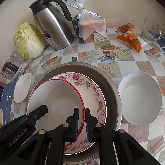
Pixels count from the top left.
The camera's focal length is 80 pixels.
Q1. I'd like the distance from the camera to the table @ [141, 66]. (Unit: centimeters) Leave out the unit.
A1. 19.6

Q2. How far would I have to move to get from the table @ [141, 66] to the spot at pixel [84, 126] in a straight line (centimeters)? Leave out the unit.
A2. 24.2

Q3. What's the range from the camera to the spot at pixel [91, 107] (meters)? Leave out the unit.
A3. 0.153

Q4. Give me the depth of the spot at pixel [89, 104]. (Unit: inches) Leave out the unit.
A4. 6.2

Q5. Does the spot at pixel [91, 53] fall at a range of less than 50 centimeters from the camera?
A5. yes

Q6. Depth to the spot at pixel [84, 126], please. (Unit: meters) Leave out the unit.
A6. 0.133

